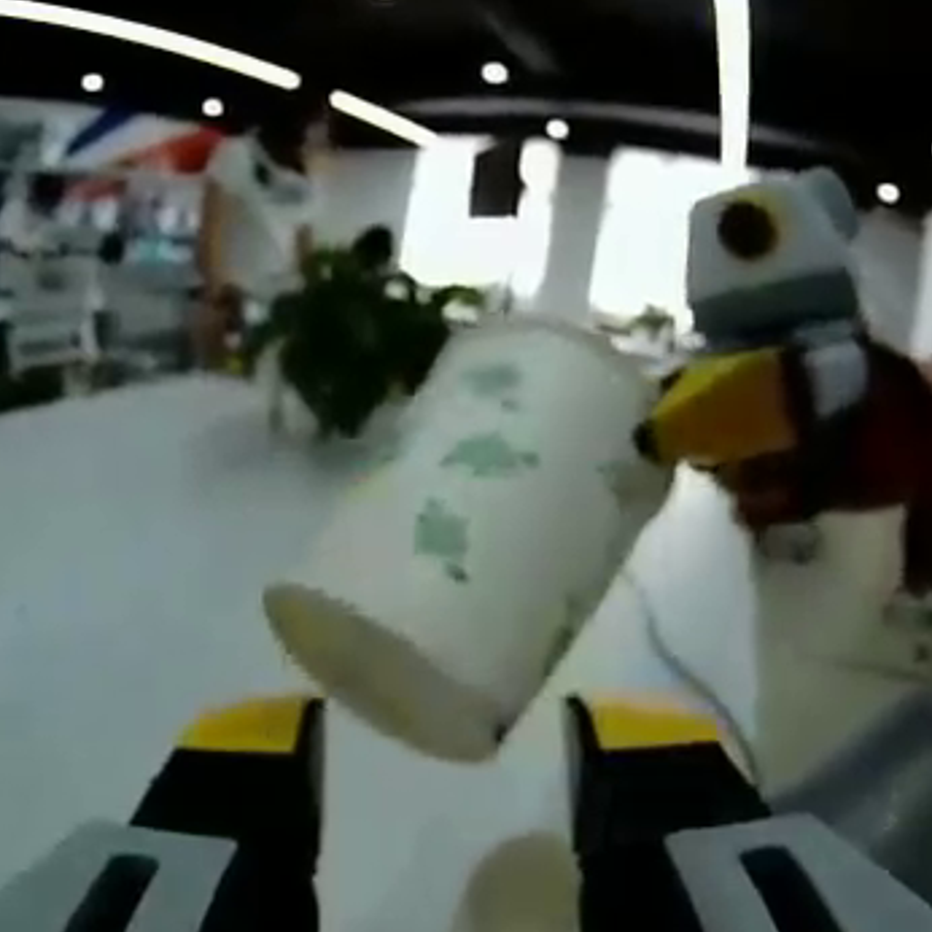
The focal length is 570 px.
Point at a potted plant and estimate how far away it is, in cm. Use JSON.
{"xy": [362, 332], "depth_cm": 73.7}
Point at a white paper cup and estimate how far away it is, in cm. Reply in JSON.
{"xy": [483, 550], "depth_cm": 9.9}
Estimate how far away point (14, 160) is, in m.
3.424
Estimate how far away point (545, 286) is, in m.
5.360
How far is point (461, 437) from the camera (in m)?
0.112
